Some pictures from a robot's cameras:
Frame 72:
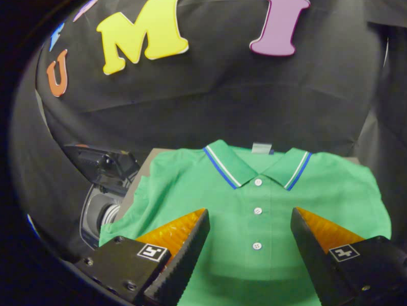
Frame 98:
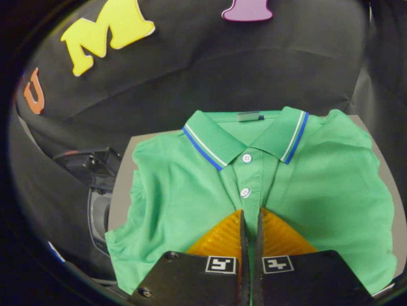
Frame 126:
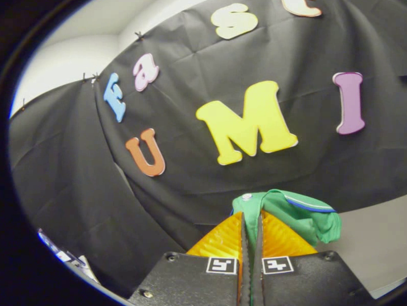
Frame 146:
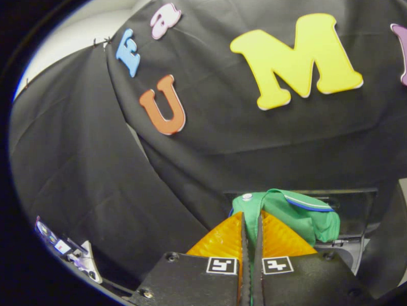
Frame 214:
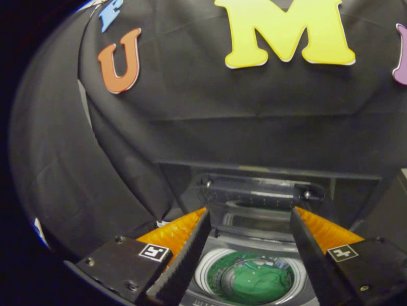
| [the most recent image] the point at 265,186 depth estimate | 20 cm |
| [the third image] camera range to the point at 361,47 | 26 cm |
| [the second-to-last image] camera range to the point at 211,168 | 82 cm |
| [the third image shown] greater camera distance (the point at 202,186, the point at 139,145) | the point at 139,145 |
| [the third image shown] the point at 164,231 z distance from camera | 114 cm |
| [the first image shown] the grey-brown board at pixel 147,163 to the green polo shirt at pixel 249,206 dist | 17 cm |
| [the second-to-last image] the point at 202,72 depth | 55 cm |
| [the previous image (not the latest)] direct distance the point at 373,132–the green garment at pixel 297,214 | 53 cm |
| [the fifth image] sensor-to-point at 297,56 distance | 29 cm |
